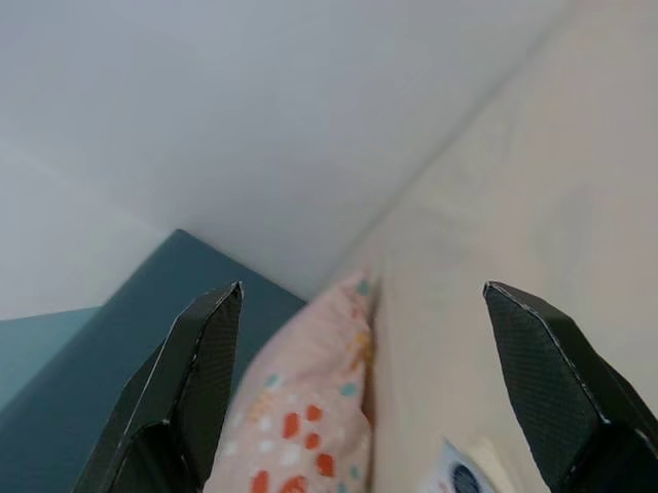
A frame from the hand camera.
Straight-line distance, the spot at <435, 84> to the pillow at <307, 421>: 69.8 cm.
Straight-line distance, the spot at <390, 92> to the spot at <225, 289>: 86.1 cm.
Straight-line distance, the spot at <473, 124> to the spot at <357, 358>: 51.9 cm.
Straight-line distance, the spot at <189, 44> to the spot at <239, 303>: 93.2 cm.
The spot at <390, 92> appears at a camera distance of 88.5 cm.
